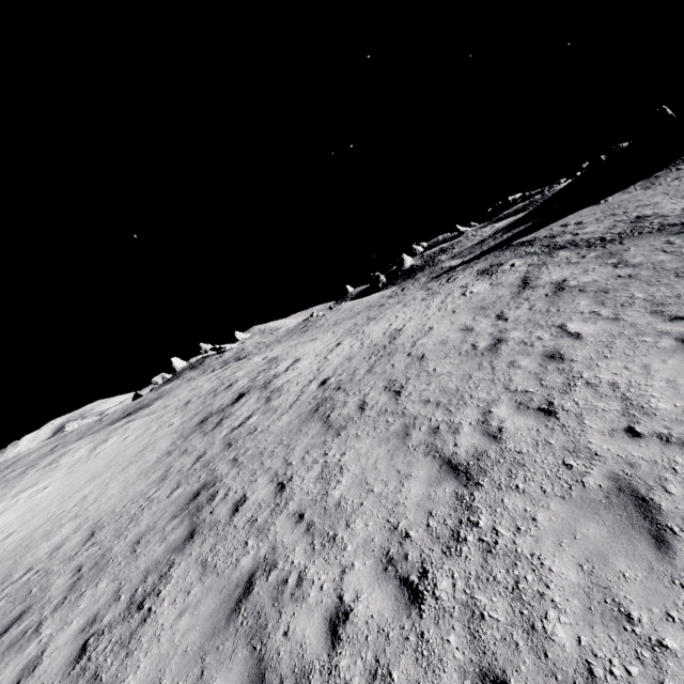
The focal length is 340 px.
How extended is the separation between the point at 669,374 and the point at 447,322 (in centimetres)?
824

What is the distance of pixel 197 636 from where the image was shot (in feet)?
16.9

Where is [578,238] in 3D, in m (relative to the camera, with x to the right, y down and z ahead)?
(12.24, -5.33, 17.69)

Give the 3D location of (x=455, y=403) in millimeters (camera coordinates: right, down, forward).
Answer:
(2707, 1461, 8133)

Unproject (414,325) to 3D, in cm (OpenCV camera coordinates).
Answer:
(333, -76, 1577)

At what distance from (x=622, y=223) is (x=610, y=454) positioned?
1672cm

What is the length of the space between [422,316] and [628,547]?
1317cm

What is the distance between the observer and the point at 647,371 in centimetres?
643

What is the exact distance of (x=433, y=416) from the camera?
26.3 feet

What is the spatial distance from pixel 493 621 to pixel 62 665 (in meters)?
7.00

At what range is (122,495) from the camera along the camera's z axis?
35.6ft

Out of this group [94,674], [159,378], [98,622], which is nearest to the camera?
[94,674]

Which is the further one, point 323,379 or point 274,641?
point 323,379

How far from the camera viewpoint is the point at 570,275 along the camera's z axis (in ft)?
42.8

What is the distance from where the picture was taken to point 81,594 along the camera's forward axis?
717cm

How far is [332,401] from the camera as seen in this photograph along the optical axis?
447 inches

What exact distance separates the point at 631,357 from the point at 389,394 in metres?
5.59

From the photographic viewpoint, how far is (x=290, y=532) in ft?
21.0

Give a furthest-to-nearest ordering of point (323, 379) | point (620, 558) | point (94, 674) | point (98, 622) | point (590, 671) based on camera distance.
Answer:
1. point (323, 379)
2. point (98, 622)
3. point (94, 674)
4. point (620, 558)
5. point (590, 671)

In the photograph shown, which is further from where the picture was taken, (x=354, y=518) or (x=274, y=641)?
(x=354, y=518)

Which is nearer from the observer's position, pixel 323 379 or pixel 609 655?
pixel 609 655

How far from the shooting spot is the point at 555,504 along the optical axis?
187 inches

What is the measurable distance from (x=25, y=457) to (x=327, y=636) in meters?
36.1
